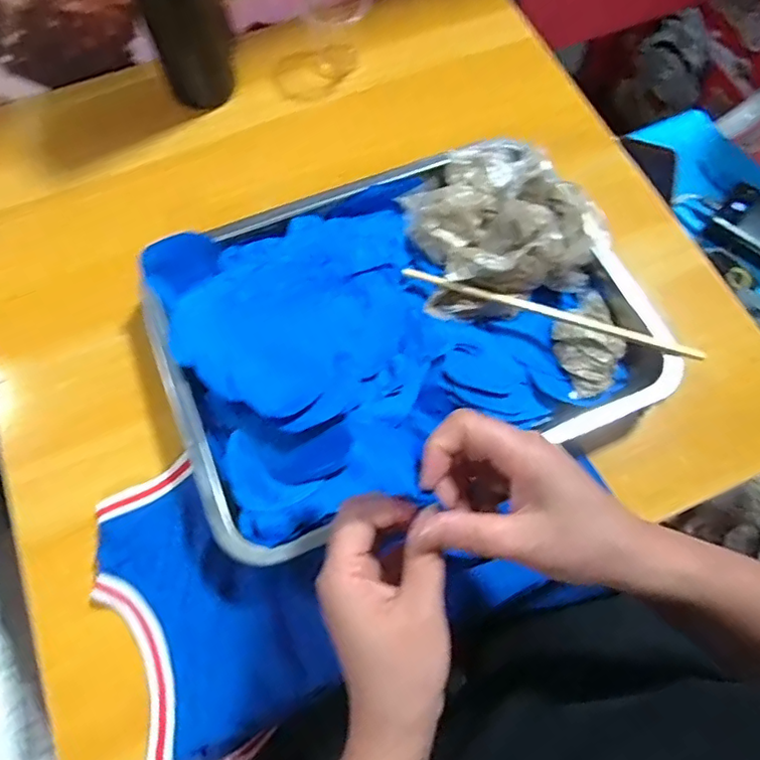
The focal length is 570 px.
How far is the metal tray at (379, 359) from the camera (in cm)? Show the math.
Edges: (175, 421), (613, 244)
Actual size: about 36.1 cm
Size in the image = sqrt((613 - 175)^2 + (421 - 244)^2) = 472 px
Distance = focal length * actual size / size in the image = 570 * 36.1 / 472 = 43.6 cm
